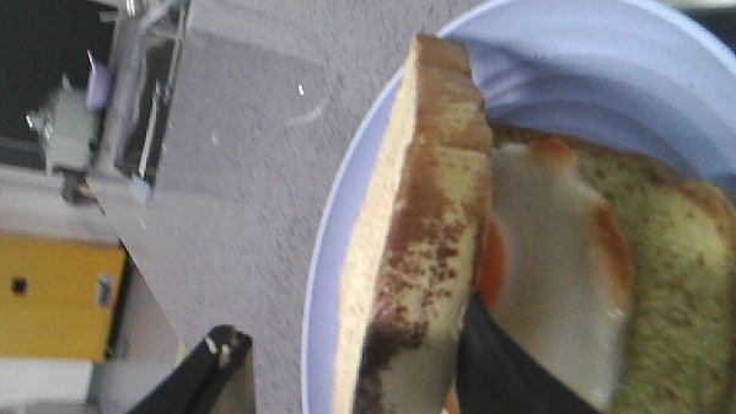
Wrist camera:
Q1. Would the plate at column 606, row 65 appear on the left or right if this photo were shown unmirrored? Return JSON.
A1. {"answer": "right"}

Q2. Suppose the image is mirrored so that its left and right trade places. Is the plate at column 606, row 65 then on the left or right side? Return JSON.
A2. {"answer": "left"}

